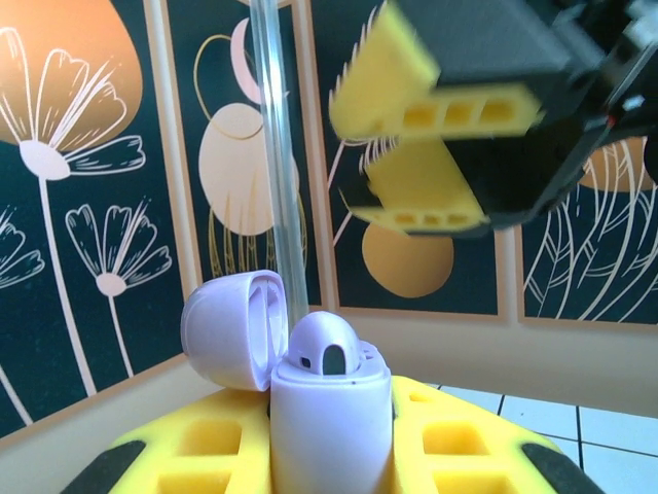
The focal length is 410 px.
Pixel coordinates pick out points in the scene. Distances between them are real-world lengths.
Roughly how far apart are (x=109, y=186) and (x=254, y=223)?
0.986ft

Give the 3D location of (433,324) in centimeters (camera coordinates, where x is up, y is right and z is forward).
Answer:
(-13.9, 19.6, 75.1)

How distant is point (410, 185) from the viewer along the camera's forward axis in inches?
7.29

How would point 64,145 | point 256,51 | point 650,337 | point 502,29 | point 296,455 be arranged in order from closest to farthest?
1. point 296,455
2. point 502,29
3. point 64,145
4. point 650,337
5. point 256,51

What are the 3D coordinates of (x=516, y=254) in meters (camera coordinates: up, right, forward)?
(-0.009, 0.311, 0.665)

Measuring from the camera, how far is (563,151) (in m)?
0.150

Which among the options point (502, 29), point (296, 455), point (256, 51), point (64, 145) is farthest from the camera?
point (256, 51)

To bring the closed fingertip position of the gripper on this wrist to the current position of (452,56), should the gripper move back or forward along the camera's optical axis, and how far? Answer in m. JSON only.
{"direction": "forward", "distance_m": 0.019}

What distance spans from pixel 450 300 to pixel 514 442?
694 millimetres

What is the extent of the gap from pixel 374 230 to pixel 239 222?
0.258 metres

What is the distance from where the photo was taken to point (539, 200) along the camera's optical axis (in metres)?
0.174

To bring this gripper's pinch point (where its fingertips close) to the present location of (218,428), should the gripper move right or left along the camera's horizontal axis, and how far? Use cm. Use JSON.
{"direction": "left", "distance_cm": 2.0}

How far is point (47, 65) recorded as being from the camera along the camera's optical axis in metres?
0.481

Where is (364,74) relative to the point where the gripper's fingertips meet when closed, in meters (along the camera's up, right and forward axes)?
(0.090, 0.011, 0.035)

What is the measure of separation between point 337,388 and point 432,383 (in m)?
0.759

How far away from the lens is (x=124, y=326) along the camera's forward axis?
55.8 centimetres

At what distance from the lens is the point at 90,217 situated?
0.521 meters

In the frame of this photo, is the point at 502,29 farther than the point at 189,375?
No

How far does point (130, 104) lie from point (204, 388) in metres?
0.455

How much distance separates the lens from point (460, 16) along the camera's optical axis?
0.118 metres

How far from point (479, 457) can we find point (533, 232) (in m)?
0.662

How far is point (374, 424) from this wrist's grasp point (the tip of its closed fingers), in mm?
31

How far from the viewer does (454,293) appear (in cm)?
72.4

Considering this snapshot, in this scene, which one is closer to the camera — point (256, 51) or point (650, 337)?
point (650, 337)

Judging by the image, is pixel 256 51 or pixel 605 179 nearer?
pixel 605 179

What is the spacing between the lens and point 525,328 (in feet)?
2.206

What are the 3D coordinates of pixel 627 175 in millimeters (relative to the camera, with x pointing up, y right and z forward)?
(105, 430, 575)
